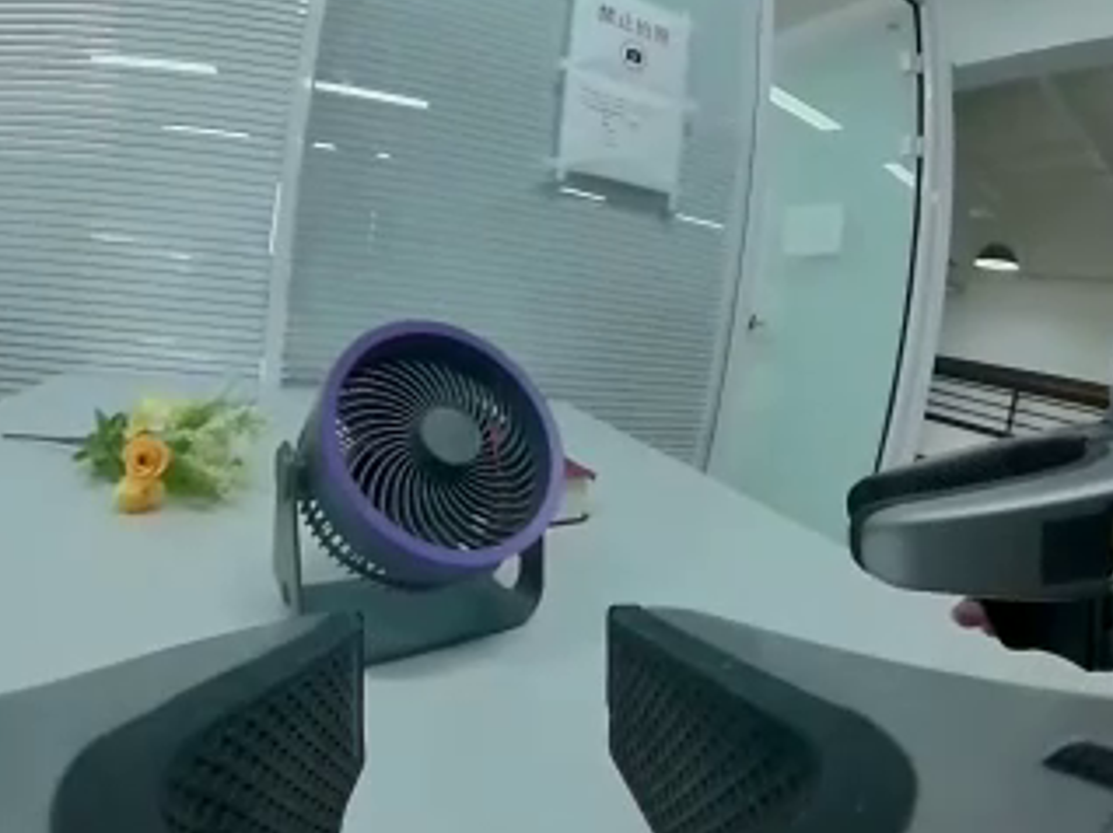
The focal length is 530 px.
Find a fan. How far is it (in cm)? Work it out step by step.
Pixel: (425, 467)
Opposite edges: (278, 493), (558, 493)
Size in pixels = 558 - 278 = 280 px
Physical size ≈ 15.8 cm
Distance from the camera = focal length · physical size / size in pixels = 530 · 15.8 / 280 = 29.9 cm
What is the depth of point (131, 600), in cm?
29.3
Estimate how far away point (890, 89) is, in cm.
163.7
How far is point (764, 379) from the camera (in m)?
1.69
